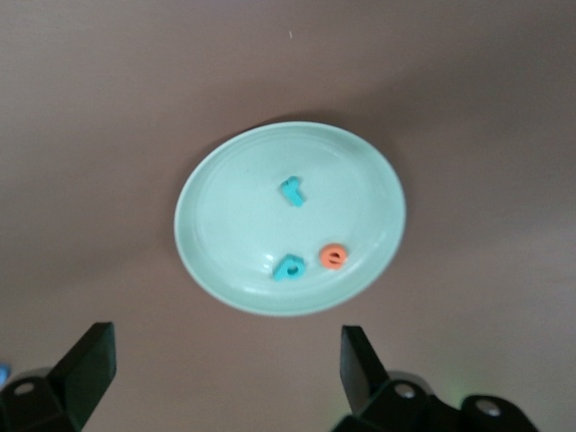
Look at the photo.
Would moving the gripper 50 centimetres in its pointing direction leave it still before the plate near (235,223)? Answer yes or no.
No
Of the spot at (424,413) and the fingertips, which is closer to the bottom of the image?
The spot at (424,413)
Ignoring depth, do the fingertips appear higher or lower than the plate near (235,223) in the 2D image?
Lower
